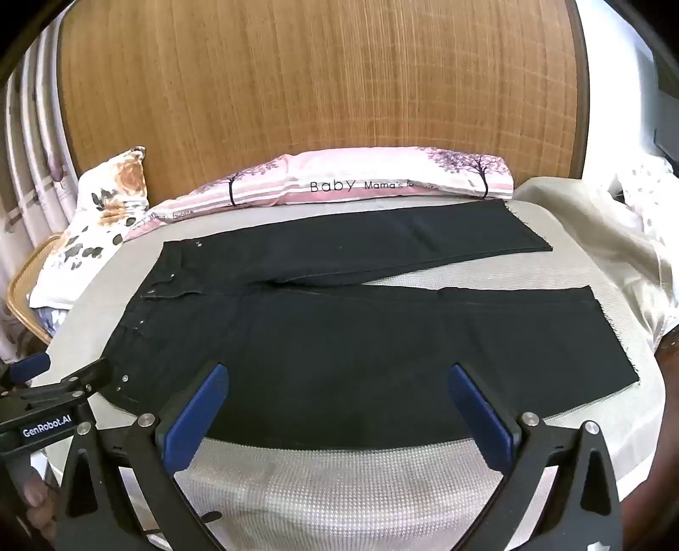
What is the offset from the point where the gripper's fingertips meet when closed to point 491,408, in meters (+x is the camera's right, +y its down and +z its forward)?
(0.052, 0.005, -0.057)

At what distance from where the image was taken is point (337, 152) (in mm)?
533

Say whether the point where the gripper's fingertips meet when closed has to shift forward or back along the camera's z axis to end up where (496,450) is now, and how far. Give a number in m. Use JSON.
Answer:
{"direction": "back", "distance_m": 0.067}

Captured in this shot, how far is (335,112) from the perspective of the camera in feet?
1.871

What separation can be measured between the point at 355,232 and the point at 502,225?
0.976ft

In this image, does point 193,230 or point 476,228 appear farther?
point 193,230

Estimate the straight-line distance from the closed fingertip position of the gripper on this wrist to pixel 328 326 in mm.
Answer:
170

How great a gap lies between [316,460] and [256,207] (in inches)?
21.28

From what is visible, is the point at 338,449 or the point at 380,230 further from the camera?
the point at 380,230

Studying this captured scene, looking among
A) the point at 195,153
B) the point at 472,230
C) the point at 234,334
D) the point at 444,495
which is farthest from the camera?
the point at 195,153

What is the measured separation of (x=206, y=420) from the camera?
0.276ft

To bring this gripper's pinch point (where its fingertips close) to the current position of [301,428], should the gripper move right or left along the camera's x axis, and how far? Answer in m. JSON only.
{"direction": "left", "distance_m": 0.034}

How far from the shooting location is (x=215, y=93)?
1.698ft

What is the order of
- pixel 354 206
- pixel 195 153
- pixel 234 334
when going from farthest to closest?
pixel 195 153
pixel 354 206
pixel 234 334

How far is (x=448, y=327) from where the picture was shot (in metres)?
0.282

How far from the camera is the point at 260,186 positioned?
20.98 inches

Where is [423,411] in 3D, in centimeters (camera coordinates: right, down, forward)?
(7.9, 11.4, 21.2)

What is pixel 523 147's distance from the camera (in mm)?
524

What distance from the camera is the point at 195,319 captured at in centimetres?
31.4

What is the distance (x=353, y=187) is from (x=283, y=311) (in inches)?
12.82

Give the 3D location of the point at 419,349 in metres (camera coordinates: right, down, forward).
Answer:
(0.087, 0.065, 0.265)

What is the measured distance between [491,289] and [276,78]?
0.684 m

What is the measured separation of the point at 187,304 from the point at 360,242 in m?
0.287

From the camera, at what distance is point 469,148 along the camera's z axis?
58.6cm

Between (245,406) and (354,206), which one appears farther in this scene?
(354,206)

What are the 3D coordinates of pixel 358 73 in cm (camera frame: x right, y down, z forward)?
(5.3, -53.4, 48.9)

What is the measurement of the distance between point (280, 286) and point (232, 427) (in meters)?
0.199
